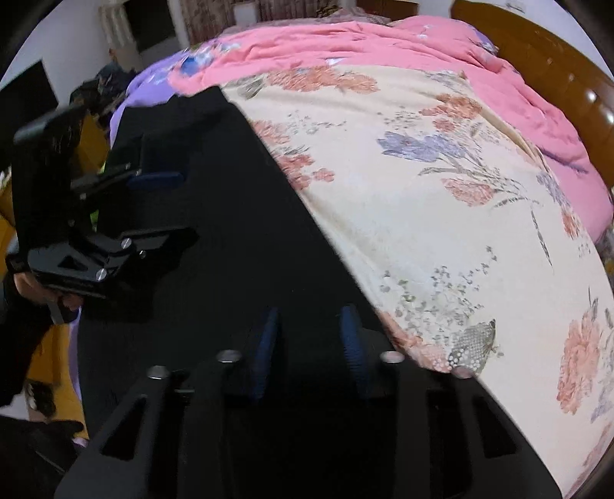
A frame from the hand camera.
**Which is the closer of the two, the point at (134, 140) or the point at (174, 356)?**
the point at (174, 356)

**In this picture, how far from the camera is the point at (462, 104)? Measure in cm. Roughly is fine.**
25 centimetres

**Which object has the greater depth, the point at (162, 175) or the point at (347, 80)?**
the point at (347, 80)

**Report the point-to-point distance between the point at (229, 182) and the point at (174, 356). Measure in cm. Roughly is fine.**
14 centimetres

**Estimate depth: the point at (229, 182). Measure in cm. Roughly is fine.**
18 centimetres

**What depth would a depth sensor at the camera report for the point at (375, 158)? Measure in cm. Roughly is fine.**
20 centimetres

